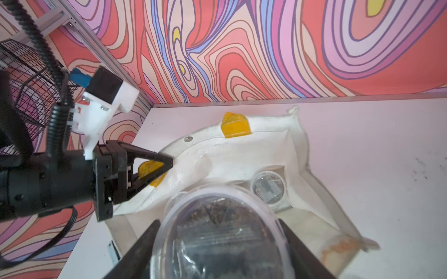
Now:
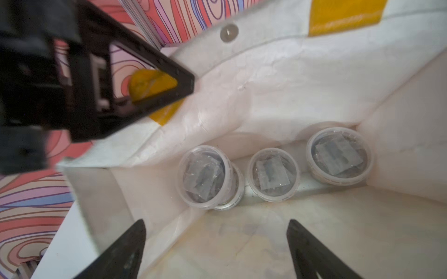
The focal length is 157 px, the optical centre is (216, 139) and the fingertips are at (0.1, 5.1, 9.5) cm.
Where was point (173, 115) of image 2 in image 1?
[162, 180]
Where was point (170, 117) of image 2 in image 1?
[160, 181]
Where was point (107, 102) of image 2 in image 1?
[130, 183]
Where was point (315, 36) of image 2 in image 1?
[228, 137]
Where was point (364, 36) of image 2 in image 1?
[249, 137]
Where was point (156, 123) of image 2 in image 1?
[152, 187]
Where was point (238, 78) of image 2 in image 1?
[199, 152]
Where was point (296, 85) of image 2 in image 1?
[233, 151]
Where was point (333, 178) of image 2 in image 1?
[266, 204]
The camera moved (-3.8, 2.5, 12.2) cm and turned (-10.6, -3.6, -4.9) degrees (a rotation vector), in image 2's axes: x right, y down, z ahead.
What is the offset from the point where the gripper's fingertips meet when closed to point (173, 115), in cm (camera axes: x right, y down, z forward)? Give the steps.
In image 1: (162, 180)
Lens distortion: small, but non-square pixels can throw off triangulation
Depth: about 14.6 cm
Right of the camera: about -3.9 cm
Down from the camera: about -2.1 cm
From the fingertips = (right, down, depth) - fingertips = (-3.9, -2.1, 14.6) - (0.1, 5.1, 9.5) = (-4.0, -7.2, 5.1) cm
Would closing now pinch that exact spot? no
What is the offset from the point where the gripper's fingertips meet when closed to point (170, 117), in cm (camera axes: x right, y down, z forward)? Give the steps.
In image 1: (160, 181)
Lens distortion: small, but non-square pixels can throw off triangulation
Depth: about 14.4 cm
Right of the camera: about -4.2 cm
Down from the camera: about -1.8 cm
From the fingertips = (right, down, depth) - fingertips = (-4.2, -1.8, 14.4) - (0.1, 5.1, 9.5) = (-4.3, -6.9, 4.9) cm
Would closing now pinch that exact spot? no
